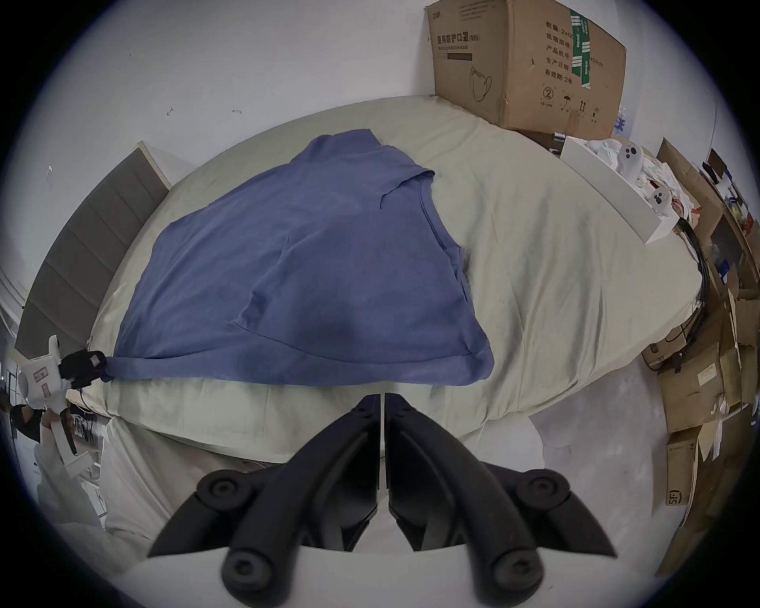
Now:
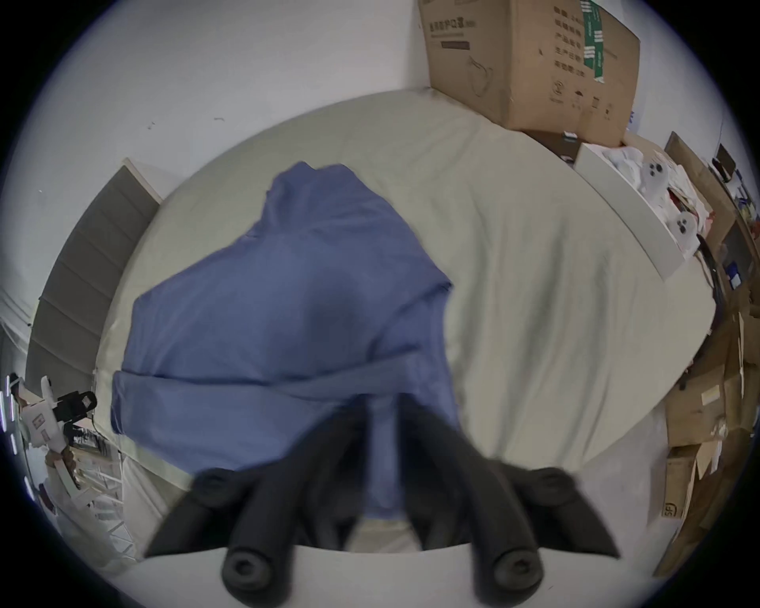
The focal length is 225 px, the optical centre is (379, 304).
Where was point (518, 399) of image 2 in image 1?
[524, 305]
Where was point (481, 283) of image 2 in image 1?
[481, 222]
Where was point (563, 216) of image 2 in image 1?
[549, 187]
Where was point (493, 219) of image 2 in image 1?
[488, 184]
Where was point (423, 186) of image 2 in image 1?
[430, 161]
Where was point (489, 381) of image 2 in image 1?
[496, 288]
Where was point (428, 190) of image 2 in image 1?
[434, 164]
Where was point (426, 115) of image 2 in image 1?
[431, 115]
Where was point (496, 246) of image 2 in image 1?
[492, 200]
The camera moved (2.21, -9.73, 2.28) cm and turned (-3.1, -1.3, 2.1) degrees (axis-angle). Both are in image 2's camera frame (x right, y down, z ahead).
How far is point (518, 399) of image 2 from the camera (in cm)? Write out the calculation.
In image 1: (524, 305)
Lens distortion: too large to triangulate
Depth ≈ 16.0 cm
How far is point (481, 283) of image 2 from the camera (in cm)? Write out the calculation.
In image 1: (481, 222)
Lens distortion: too large to triangulate
Depth ≈ 21.4 cm
